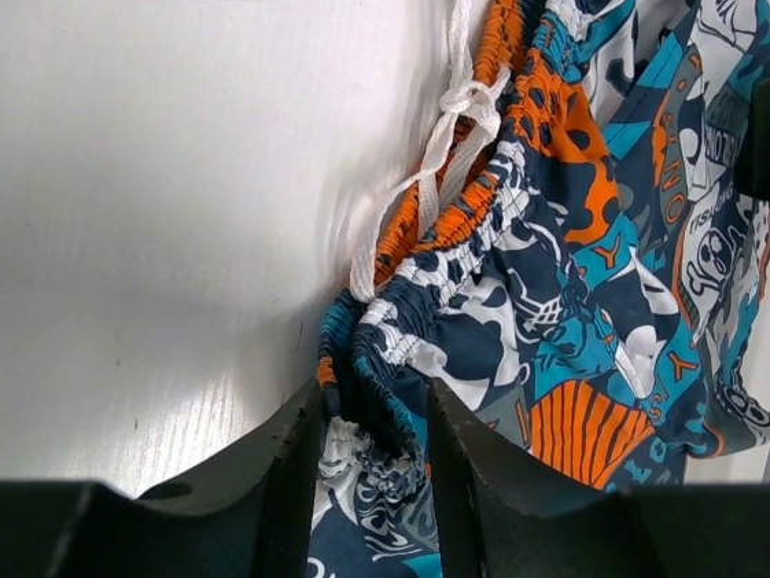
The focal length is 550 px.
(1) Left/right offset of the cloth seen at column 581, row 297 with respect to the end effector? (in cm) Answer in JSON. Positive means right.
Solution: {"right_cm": 9.3}
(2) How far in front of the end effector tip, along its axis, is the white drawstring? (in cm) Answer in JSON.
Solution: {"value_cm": 10.2}
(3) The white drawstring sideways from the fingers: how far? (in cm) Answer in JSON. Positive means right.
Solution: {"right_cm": 3.3}
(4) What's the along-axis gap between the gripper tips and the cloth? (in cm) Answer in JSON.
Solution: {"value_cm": 8.1}
